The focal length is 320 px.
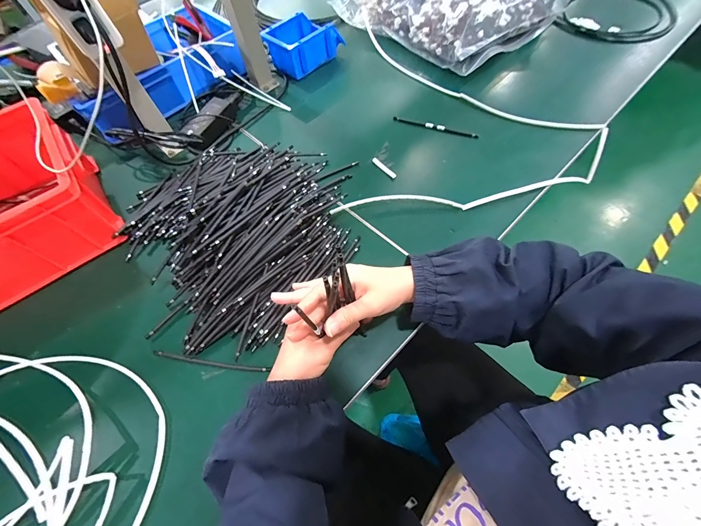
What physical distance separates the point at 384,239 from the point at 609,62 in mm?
678

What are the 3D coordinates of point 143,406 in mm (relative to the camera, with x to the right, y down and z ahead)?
(-252, 174, 388)

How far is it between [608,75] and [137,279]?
1023 mm

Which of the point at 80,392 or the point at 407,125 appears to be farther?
the point at 407,125

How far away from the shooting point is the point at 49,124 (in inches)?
19.28

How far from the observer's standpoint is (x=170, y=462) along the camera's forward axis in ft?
1.170

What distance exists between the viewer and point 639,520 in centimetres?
15.9

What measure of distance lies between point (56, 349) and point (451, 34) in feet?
2.810

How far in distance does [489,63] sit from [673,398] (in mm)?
689

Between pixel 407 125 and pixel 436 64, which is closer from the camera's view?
pixel 407 125

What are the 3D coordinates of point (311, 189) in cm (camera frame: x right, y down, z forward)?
(-6.5, -12.2, 53.0)

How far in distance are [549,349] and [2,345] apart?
717 millimetres

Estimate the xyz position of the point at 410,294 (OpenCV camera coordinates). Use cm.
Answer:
(6.6, 3.5, 35.3)

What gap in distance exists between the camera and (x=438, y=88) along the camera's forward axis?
2.116ft

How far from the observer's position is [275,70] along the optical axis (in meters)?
0.713

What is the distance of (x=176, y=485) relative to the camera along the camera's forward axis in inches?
13.63

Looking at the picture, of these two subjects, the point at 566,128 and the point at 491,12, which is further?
the point at 491,12

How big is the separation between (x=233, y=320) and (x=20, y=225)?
0.296m

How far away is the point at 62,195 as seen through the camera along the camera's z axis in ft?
1.383

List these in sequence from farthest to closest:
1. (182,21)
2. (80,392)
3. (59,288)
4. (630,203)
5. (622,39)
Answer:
(630,203)
(622,39)
(182,21)
(59,288)
(80,392)

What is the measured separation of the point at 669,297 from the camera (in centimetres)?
25.5

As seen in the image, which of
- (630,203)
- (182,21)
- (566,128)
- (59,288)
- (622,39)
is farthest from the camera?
(630,203)

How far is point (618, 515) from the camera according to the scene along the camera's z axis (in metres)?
0.167
